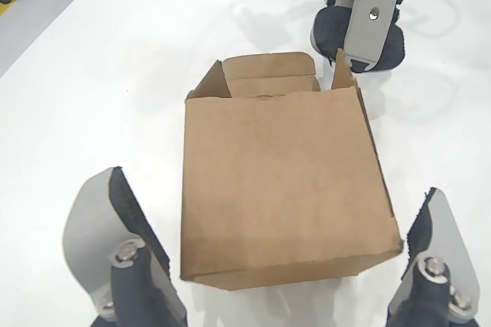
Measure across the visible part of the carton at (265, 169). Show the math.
Physical size ≈ 8.1 cm
Opposite edges: (183, 179), (377, 157)
Size in pixels = √((377 - 183)² + (179 - 157)²) = 195 px
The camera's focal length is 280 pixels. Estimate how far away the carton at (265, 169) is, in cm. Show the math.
Depth = focal length × physical size / size in pixels = 280 × 8.1 / 195 = 11.6 cm
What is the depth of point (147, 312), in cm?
6.4
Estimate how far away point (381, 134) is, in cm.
21.8
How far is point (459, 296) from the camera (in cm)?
7.8
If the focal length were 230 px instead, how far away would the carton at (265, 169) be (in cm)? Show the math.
Depth = focal length × physical size / size in pixels = 230 × 8.1 / 195 = 9.6 cm
